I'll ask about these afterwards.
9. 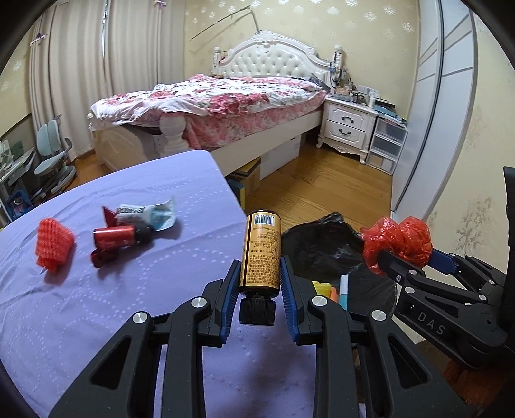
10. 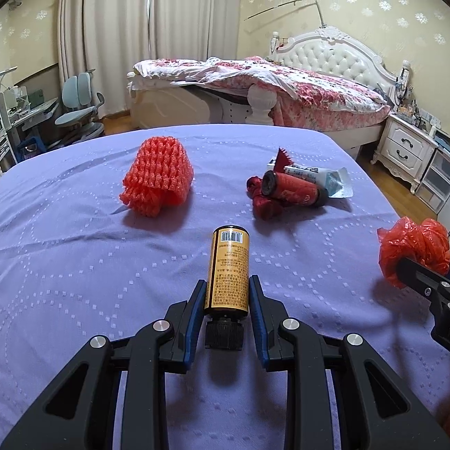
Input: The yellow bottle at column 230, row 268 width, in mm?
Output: around 22 millimetres
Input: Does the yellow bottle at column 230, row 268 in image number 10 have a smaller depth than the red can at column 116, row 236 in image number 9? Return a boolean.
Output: true
